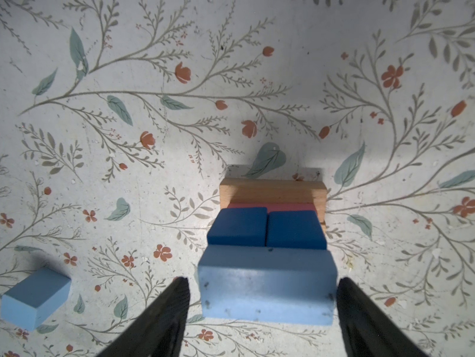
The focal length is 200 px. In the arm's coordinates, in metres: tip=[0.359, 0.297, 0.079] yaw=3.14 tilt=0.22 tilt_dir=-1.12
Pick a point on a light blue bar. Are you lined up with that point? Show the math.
Light blue bar: at (266, 287)
Going straight down, the gripper lands at: (261, 288)
Gap right in the image ≈ 0.003 m
Gap up in the image ≈ 0.008 m
Image right, in the arm's axes = (cos(yaw), sin(yaw)) = (cos(3.14), sin(3.14)) = (-1.000, 0.002)
Image up, in the arm's axes = (-sin(yaw), cos(yaw)) = (-0.002, -1.000)
Move = gap right × image right + gap up × image up = 0.003 × (-1.000, 0.002) + 0.008 × (-0.002, -1.000) = (-0.003, -0.008) m
Target = tip + move = (0.359, 0.297) + (-0.003, -0.008) = (0.356, 0.289) m
Distance to move = √((-0.003)² + (-0.008)²) = 0.009 m
Lined up (within 0.02 m)? 0.009 < 0.02, so yes
